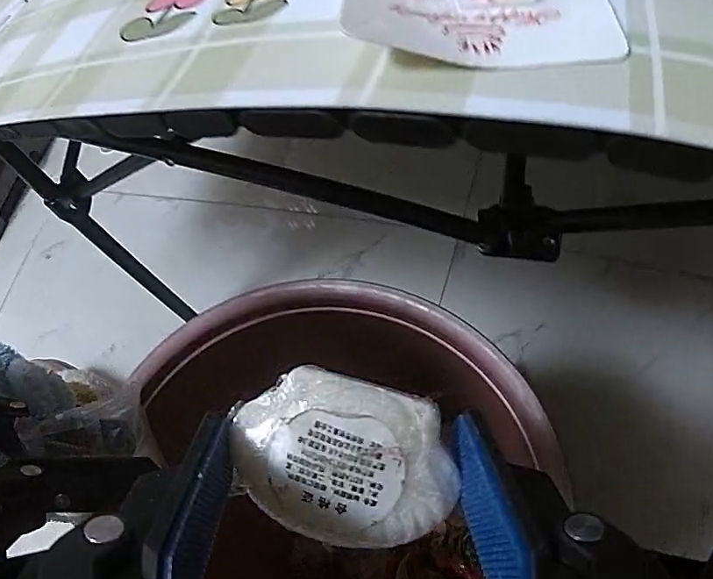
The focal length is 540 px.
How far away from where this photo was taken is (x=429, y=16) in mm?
127

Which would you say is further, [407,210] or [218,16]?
[407,210]

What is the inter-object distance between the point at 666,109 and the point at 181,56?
139 millimetres

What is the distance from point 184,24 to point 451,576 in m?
0.414

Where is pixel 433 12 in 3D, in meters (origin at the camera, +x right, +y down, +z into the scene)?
(0.020, -0.072, 0.127)

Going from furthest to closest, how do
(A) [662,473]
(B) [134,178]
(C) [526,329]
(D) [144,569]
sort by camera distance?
(B) [134,178] → (C) [526,329] → (A) [662,473] → (D) [144,569]

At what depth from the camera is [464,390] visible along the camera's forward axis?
0.927 feet

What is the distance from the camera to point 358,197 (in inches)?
11.95

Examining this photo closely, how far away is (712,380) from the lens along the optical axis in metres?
0.499

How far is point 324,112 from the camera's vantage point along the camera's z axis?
0.124m

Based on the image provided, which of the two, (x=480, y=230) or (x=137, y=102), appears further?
(x=480, y=230)

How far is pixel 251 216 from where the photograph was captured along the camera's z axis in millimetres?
784

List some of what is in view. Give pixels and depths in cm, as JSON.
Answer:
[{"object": "white wrapped packet", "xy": [344, 468], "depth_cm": 10.8}]

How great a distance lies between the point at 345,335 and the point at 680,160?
0.231 meters

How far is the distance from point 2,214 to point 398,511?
1177 millimetres

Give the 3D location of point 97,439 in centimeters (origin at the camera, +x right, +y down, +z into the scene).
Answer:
(-10.2, 6.0, 19.1)

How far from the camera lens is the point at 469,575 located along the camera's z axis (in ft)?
1.252

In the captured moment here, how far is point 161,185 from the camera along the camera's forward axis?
880mm
